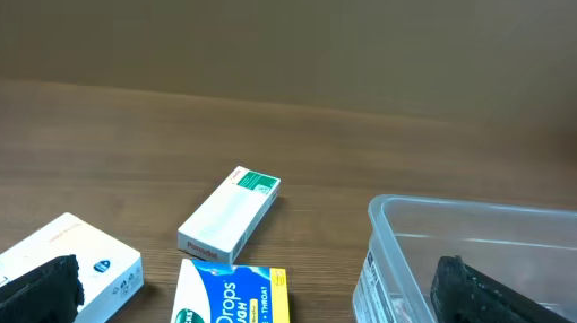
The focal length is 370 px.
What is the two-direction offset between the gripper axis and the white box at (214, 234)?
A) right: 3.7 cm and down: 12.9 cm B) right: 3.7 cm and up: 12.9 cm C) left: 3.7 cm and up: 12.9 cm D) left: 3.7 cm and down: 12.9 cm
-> D
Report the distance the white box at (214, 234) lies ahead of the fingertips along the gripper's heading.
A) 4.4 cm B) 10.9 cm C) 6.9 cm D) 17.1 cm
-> D
